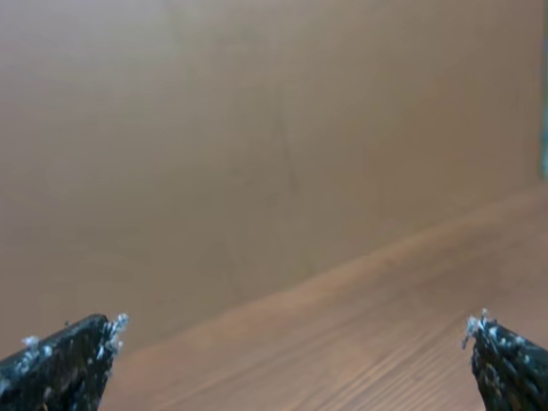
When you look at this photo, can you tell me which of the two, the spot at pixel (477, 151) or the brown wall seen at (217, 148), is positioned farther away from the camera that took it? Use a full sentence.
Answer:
Checking the spot at pixel (477, 151) against the brown wall seen at (217, 148), the farther from the camera turns out to be the spot at pixel (477, 151).
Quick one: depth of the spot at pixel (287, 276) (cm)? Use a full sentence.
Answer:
The camera sees the spot at pixel (287, 276) at a depth of 68.3 centimeters.
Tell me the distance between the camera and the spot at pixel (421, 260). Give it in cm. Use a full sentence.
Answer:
The distance from the camera to the spot at pixel (421, 260) comes out to 65.7 centimeters.
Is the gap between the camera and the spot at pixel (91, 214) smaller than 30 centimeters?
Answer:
No.
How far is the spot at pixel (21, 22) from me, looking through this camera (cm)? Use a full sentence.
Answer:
From the lens, the spot at pixel (21, 22) is about 47.7 centimeters away.
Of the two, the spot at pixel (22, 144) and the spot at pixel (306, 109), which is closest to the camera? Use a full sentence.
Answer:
Depth-wise, of the spot at pixel (22, 144) and the spot at pixel (306, 109), the nearer is the spot at pixel (22, 144).
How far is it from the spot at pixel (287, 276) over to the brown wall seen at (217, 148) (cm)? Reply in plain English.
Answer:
Straight-line distance, the spot at pixel (287, 276) to the brown wall seen at (217, 148): 26.4 centimeters.
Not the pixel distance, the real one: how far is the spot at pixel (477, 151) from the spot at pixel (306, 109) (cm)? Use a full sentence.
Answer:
The spot at pixel (477, 151) and the spot at pixel (306, 109) are 43.8 centimeters apart.
